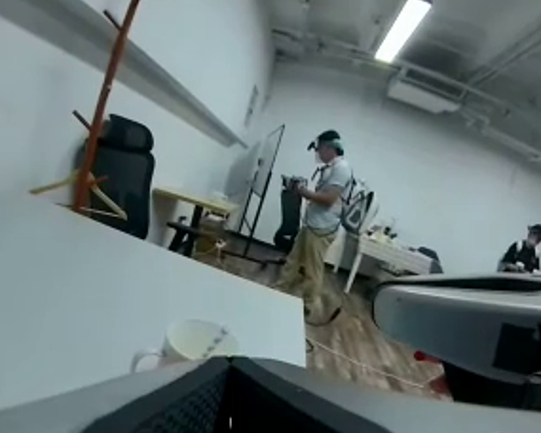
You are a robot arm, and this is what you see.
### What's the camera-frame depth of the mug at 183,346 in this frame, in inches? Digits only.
10.1

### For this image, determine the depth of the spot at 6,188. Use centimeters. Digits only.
80.1

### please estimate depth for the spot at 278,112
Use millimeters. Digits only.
4416

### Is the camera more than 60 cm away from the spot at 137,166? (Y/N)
Y

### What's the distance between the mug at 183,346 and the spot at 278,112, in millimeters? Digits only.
4526

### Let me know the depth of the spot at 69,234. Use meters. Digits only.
0.617

